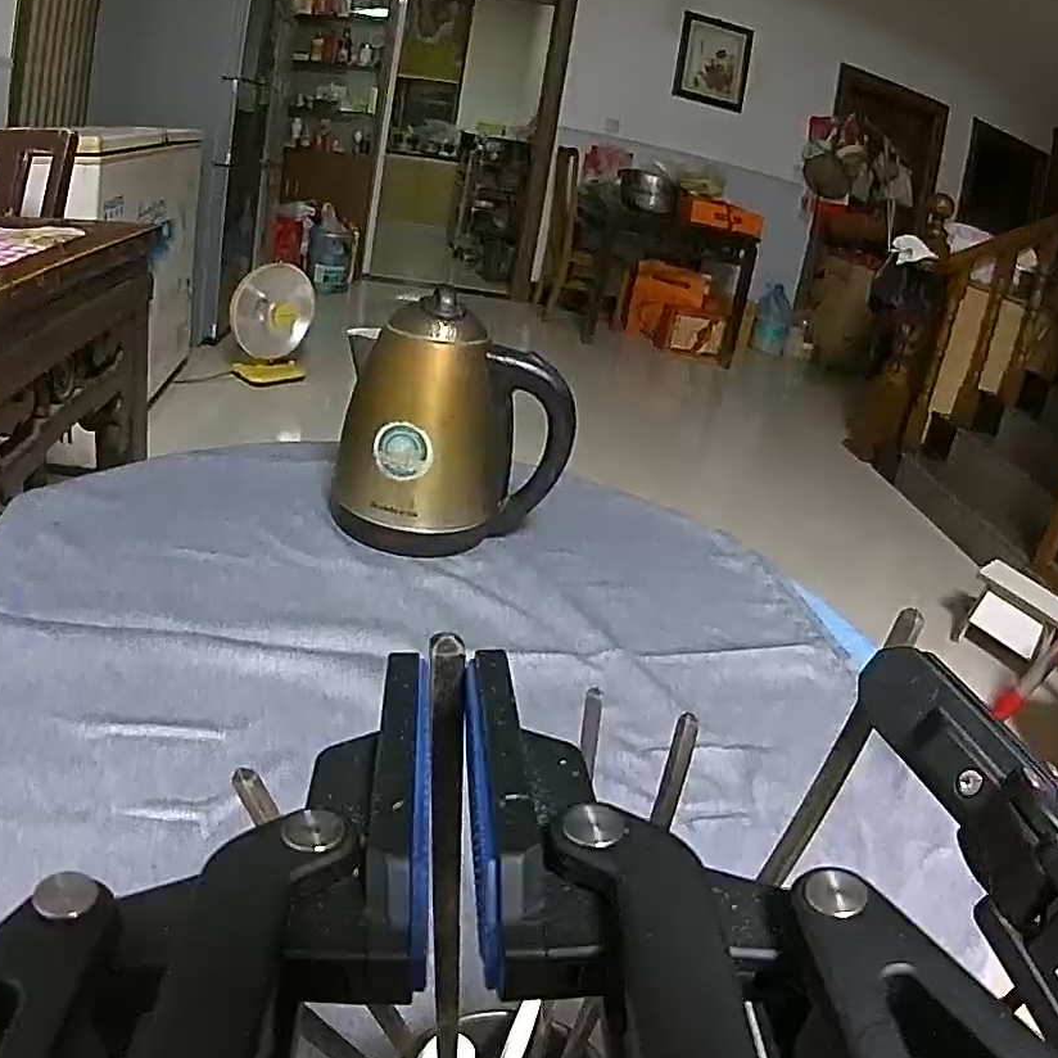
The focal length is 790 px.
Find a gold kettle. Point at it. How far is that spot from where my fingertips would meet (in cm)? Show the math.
Where the fingertips would meet: at (430, 676), depth: about 13.1 cm
Gold kettle: at (423, 462), depth: about 68.0 cm
Forward = object depth - fingertip depth = 68.0 - 13.1 = 54.9 cm
Right of the fingertips: about -0.8 cm
Down from the fingertips: about -4.2 cm
Straight-line distance = sqrt(forward^2 + right^2 + down^2) = sqrt(54.9^2 + (-0.8)^2 + (-4.2)^2) = 55.1 cm
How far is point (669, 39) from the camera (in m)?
4.170
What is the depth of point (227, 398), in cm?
262.3
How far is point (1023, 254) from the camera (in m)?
2.682
